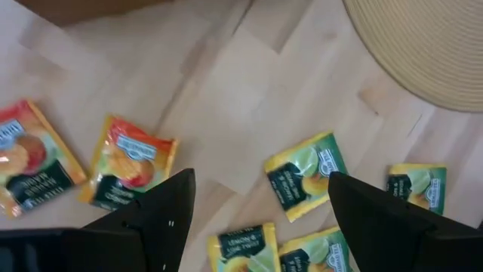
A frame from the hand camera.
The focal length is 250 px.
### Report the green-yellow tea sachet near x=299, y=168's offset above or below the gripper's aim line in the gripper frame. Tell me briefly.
Go 52 mm down.

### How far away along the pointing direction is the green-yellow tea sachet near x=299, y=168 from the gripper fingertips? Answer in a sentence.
Moving straight along its axis, the tool tip reaches the level of the green-yellow tea sachet near x=299, y=168 after 114 mm.

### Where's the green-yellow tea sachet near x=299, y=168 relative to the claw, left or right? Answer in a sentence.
In this image, the green-yellow tea sachet near x=299, y=168 sits on the gripper's right.

